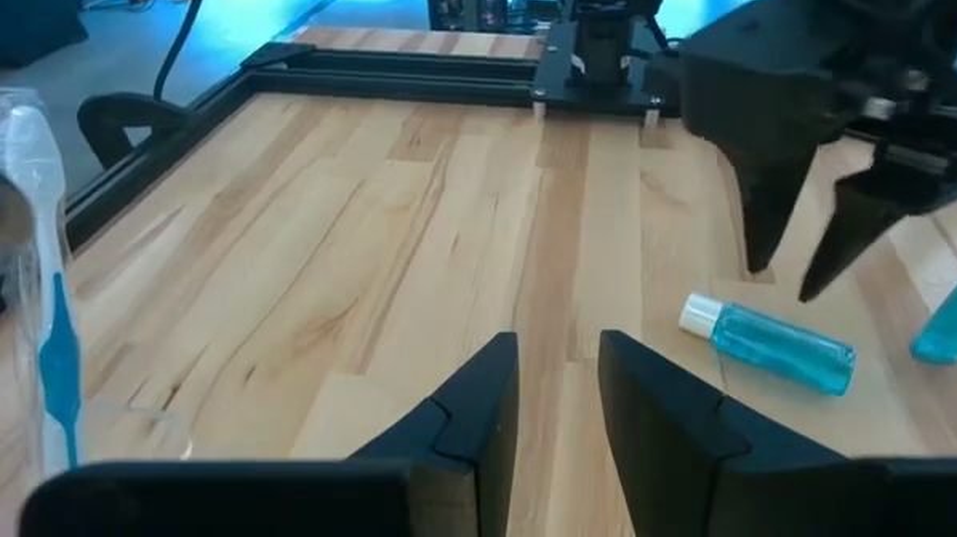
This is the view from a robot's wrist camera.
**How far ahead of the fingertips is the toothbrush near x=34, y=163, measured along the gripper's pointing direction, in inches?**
2.2 in.

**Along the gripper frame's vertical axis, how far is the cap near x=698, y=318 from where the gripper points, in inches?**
The up/down offset of the cap near x=698, y=318 from the tool axis, in the gripper's own frame, is 3.3 in down.

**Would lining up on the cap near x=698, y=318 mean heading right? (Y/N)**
Y

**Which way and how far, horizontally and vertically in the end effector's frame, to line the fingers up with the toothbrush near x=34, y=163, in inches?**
The gripper should go 6.0 in to the left and 1.1 in up.

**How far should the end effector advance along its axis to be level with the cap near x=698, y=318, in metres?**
That'd be 0.174 m.

